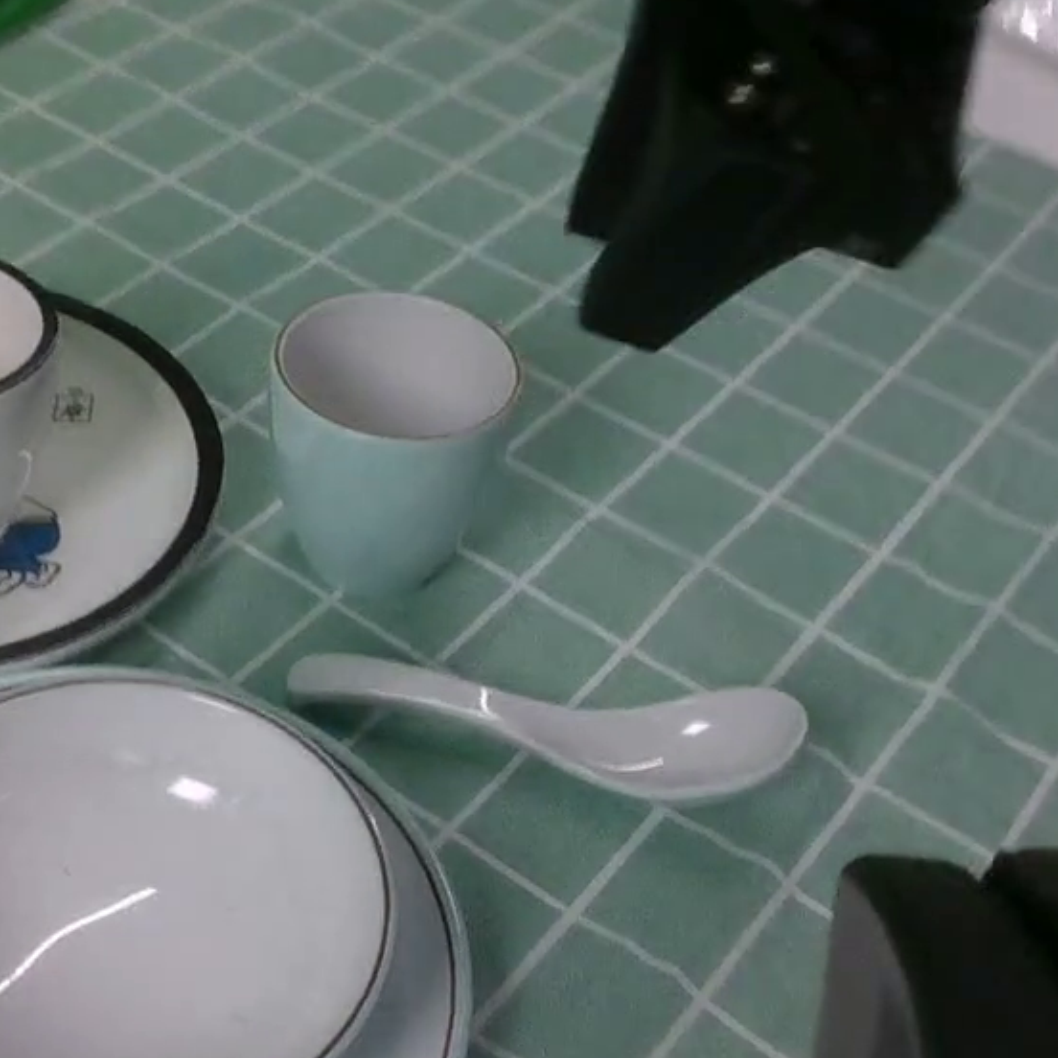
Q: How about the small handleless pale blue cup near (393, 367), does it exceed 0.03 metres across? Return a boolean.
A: True
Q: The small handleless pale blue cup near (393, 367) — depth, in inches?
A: About 21.0 inches
